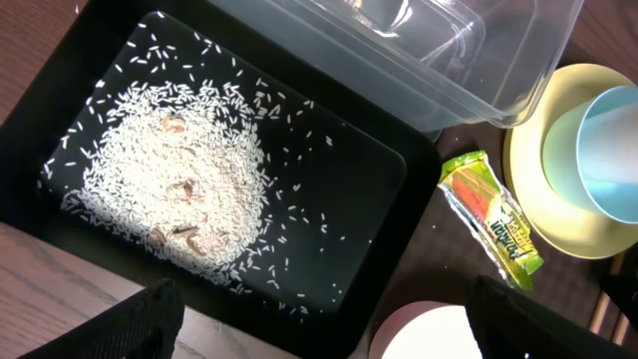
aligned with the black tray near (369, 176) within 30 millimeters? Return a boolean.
False

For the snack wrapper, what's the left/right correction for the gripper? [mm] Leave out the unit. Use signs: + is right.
148

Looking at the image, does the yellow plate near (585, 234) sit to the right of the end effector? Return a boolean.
True

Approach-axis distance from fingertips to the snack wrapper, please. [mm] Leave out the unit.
187

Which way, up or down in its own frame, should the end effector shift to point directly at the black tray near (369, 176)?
down

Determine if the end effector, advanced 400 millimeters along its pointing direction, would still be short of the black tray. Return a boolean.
False

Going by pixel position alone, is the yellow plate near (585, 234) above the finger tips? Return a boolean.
True

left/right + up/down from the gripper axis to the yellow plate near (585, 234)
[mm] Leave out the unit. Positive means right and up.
261, -116

